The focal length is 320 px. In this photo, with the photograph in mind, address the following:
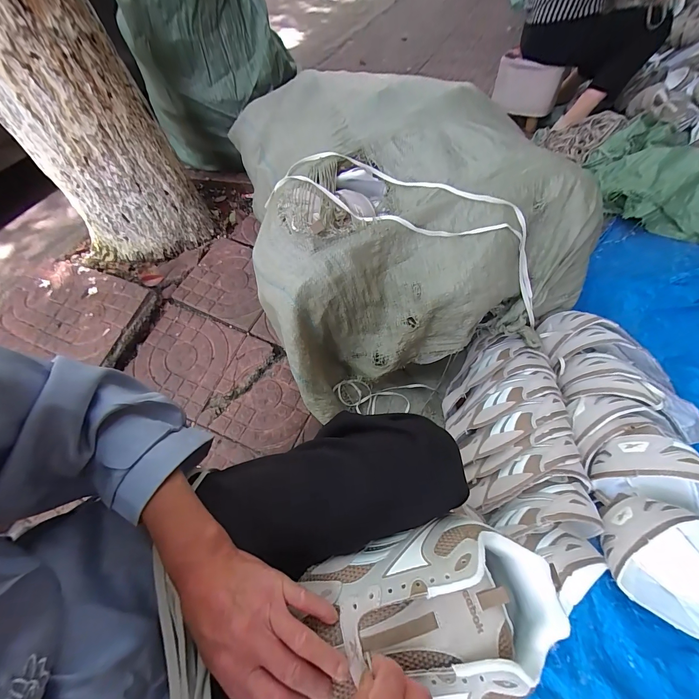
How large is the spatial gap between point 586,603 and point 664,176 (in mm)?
1145

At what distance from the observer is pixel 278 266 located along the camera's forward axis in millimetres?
574

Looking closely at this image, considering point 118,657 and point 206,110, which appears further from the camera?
point 206,110

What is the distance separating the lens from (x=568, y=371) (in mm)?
666

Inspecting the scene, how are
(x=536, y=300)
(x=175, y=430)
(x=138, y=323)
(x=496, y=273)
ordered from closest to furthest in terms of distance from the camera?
1. (x=175, y=430)
2. (x=496, y=273)
3. (x=536, y=300)
4. (x=138, y=323)

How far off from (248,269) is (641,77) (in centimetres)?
205.6

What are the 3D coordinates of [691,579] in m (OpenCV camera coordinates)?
(0.571, 0.383, 0.538)

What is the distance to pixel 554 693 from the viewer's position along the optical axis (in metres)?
0.49

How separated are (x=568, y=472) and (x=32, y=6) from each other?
1221 mm

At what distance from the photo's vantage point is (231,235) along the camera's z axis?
101.6cm

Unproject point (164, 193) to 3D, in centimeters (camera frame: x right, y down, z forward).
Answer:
(-50.9, -43.1, 87.8)

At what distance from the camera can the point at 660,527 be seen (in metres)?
0.50

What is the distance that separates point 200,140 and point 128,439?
1172 mm

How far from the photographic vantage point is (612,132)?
119.8cm

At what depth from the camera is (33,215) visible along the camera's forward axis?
160.1cm

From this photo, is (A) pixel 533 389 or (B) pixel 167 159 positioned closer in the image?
(A) pixel 533 389

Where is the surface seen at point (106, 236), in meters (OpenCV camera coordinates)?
(-0.695, -0.323, 0.910)

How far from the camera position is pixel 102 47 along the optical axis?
0.66m

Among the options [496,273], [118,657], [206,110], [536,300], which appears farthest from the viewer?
[206,110]

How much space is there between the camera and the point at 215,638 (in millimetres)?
237

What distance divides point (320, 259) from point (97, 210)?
2.335 feet

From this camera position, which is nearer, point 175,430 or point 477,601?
point 477,601

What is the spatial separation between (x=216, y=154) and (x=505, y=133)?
101.0cm
